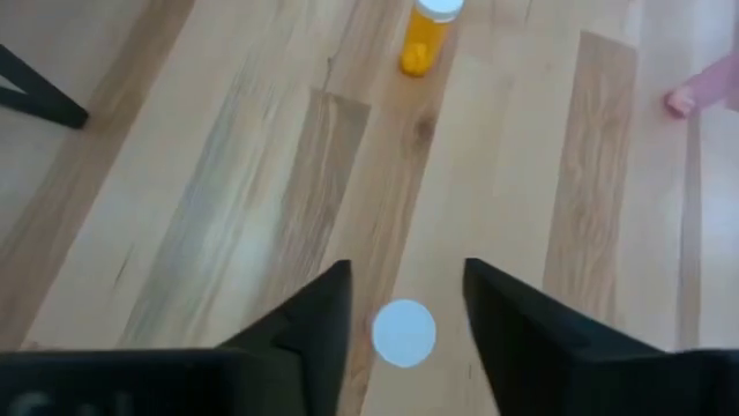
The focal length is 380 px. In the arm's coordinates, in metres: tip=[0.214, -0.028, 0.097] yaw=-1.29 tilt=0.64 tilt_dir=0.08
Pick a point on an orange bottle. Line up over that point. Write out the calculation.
Orange bottle: pixel (425, 35)
Spot straight below the gripper: (363, 296)
Offset right in the image ≈ 0.031 m
Offset up in the image ≈ 0.149 m
Image right, in the arm's axes = (cos(yaw), sin(yaw)) = (cos(-1.29), sin(-1.29)) = (0.277, -0.961)
Image up, in the arm's axes = (-sin(yaw), cos(yaw)) = (0.961, 0.277)
Move = offset right * image right + offset up * image up = 0.031 * (0.277, -0.961) + 0.149 * (0.961, 0.277) = (0.152, 0.011) m
Goal = tip + move = (0.214, -0.028) + (0.152, 0.011) = (0.366, -0.017) m
Length of the move = sqrt(0.152^2 + 0.011^2) = 0.152 m
Already lined up (within 0.02 m)? 0.152 >= 0.02, so no
